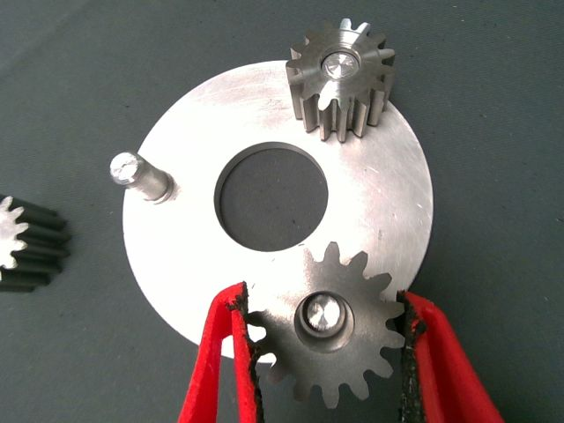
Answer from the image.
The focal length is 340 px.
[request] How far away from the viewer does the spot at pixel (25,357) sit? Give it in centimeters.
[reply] Around 14.8 cm
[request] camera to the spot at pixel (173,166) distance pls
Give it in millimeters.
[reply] Around 153 mm
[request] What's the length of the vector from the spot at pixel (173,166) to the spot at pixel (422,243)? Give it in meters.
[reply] Around 0.112 m
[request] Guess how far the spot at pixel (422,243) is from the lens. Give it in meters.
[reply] Around 0.136 m
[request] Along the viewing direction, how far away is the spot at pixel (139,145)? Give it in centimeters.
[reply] Around 16.5 cm
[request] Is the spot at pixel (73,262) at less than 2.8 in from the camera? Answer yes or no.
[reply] No
